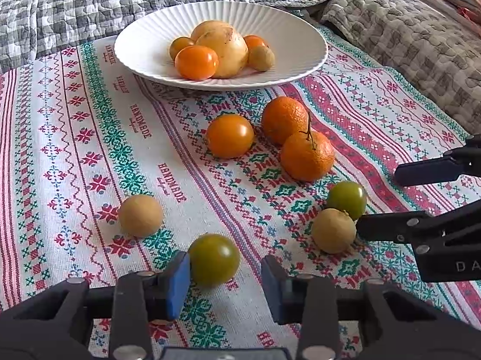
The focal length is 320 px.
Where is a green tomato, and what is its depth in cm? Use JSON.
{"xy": [213, 259], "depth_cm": 16.1}
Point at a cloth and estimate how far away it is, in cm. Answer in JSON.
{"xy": [20, 172], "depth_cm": 21.7}
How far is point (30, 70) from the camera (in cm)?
31.7
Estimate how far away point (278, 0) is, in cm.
39.6
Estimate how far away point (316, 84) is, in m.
0.294
